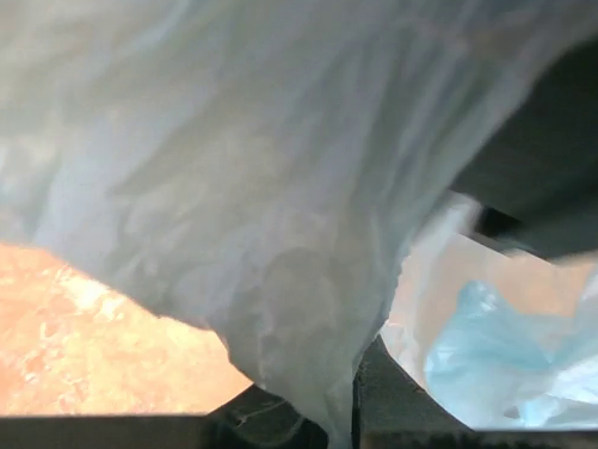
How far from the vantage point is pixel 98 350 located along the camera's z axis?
0.279m

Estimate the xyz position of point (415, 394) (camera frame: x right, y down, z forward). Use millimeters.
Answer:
(20, 28, 83)

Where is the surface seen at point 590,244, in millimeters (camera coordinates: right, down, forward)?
(40, 3, 65)

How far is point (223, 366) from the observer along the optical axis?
0.941 ft

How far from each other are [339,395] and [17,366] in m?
0.247

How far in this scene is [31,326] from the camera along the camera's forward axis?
27.4cm

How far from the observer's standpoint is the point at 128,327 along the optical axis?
0.277 metres

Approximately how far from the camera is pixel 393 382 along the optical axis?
0.289 feet

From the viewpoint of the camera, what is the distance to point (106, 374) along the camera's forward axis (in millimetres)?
283

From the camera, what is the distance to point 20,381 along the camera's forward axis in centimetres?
28.1

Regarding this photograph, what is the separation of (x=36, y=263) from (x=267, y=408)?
0.726ft

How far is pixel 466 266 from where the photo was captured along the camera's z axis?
207 mm

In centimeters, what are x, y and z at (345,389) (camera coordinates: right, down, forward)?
(0.8, 2.8, 8.7)

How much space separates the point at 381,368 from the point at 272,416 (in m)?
0.029

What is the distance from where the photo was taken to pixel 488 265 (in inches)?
8.13
